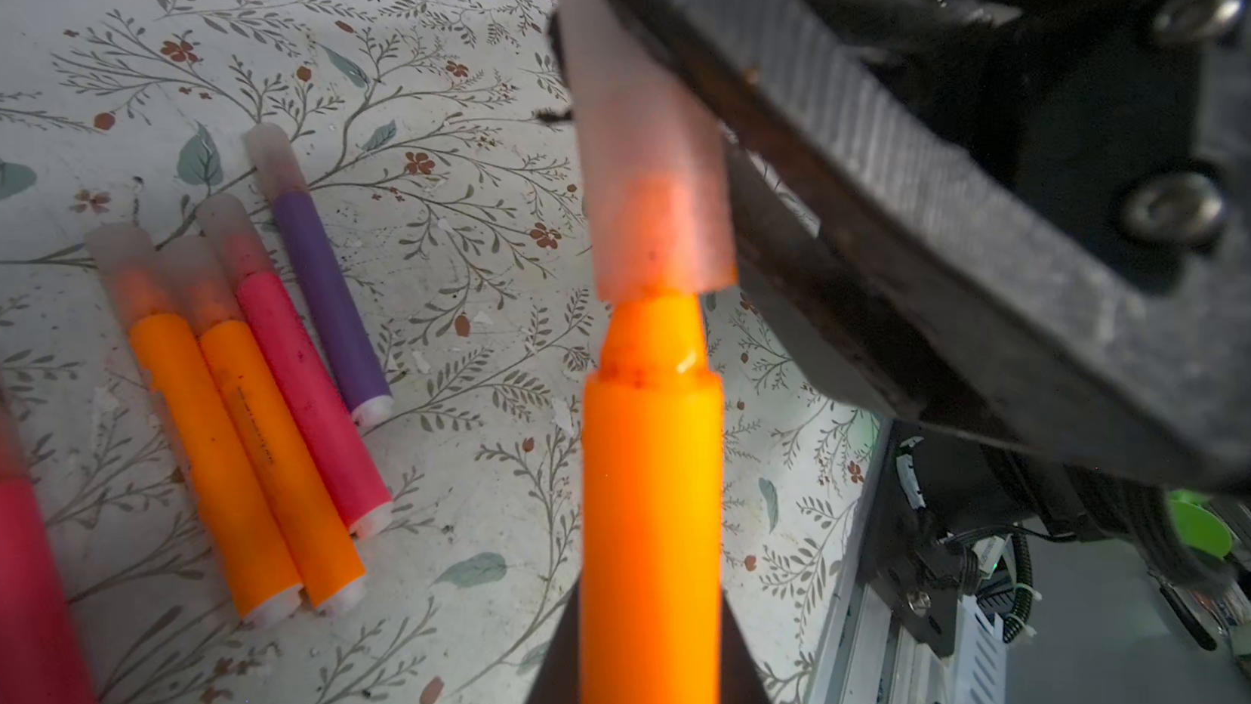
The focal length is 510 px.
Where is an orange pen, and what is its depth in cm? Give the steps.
Pixel: (322, 548)
Edges: (177, 238), (348, 608)
Size in the image = sqrt((348 - 177)**2 + (608 - 238)**2) = 408 px
Physical size ~ 13.5 cm
Depth = focal length * physical size / size in the image = 510 * 13.5 / 408 = 16.9 cm
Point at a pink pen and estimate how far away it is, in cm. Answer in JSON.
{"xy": [41, 702], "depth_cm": 11.7}
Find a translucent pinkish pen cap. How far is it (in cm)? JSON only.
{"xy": [650, 136], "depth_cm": 5.2}
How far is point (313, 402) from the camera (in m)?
0.18
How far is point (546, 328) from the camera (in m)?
0.27
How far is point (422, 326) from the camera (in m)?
0.23
